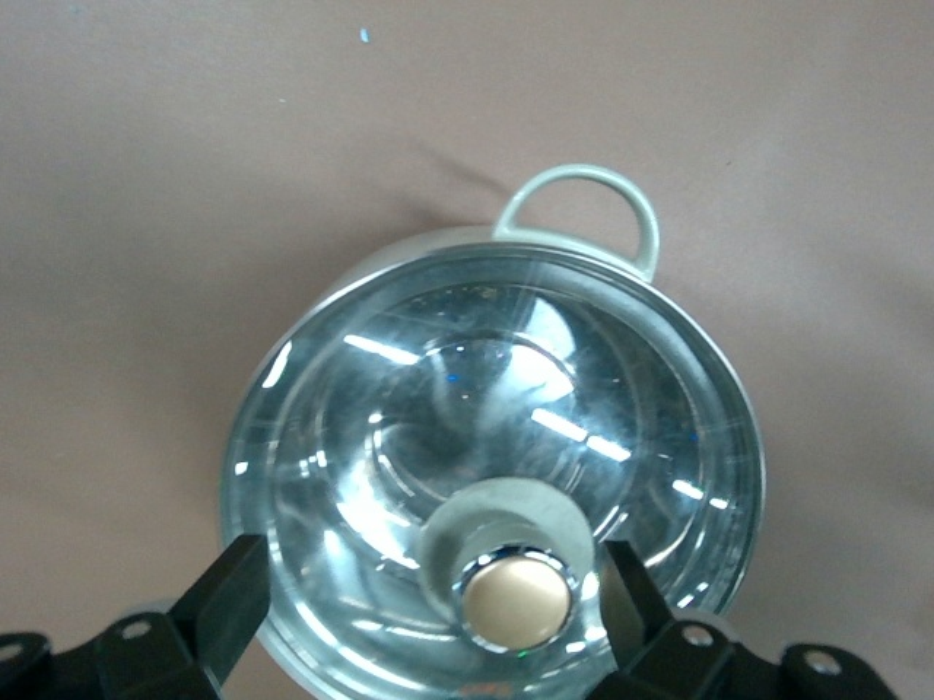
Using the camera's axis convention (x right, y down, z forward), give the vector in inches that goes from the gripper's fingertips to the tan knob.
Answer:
1.0, 0.7, 0.9
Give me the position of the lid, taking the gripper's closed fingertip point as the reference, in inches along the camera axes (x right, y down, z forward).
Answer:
0.6, -2.1, 6.3
